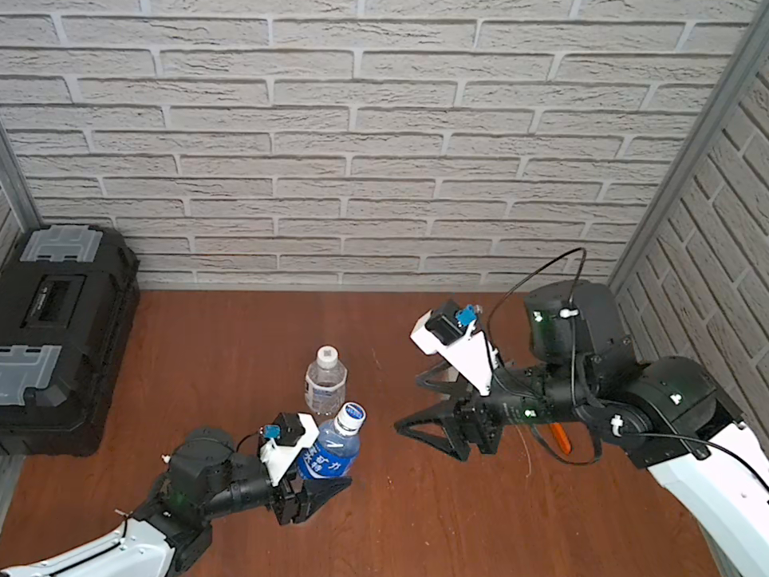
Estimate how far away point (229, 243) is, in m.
1.185
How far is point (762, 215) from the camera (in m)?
0.863
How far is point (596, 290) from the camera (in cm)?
47.6
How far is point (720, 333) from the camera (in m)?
0.945
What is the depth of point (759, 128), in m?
0.873
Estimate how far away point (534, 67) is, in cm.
91.0
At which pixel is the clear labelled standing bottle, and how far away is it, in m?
(326, 385), 0.871 m
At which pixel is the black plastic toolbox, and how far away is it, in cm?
(37, 371), 87.0 cm
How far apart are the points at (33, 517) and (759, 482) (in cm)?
92.8
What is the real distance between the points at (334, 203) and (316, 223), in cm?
5.7
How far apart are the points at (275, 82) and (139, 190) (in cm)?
33.5
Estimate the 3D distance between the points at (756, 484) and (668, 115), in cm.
78.3
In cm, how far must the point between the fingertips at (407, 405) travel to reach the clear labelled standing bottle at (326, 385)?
24.5
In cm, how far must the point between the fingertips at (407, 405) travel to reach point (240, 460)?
19.3
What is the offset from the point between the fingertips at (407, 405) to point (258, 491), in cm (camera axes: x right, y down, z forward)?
-17.0, 11.1, 6.4
